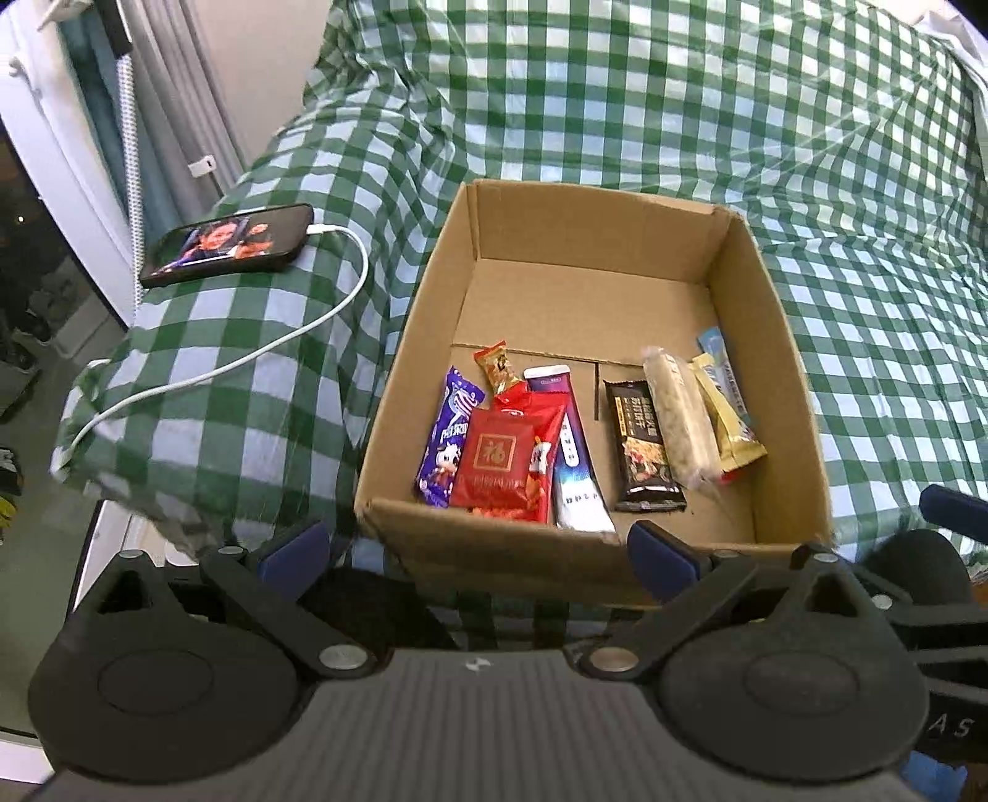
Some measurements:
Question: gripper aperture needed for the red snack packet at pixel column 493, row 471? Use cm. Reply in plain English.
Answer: 4.9 cm wide.

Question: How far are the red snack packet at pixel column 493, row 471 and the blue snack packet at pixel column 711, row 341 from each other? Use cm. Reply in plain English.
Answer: Somewhere around 24.4 cm.

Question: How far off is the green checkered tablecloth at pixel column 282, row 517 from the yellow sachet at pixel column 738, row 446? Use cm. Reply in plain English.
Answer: 33.1 cm or so.

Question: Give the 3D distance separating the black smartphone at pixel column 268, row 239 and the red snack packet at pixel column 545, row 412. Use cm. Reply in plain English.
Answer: Close to 26.0 cm.

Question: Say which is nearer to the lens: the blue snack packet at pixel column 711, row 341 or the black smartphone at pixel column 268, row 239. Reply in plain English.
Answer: The black smartphone is closest.

